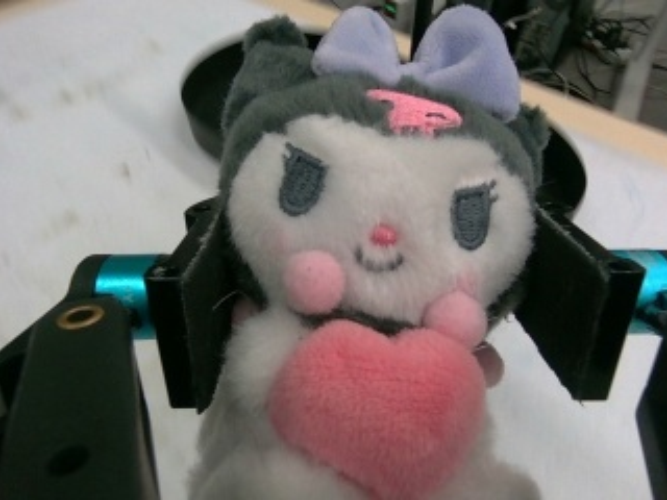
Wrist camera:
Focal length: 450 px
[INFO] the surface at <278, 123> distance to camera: 84 mm
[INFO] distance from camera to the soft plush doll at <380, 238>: 78 mm
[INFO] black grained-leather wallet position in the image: No black grained-leather wallet in this image
